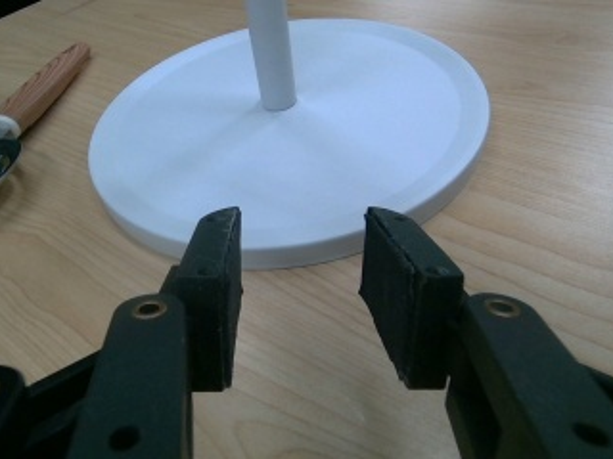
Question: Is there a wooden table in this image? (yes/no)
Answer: Yes.

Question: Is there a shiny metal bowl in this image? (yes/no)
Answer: No.

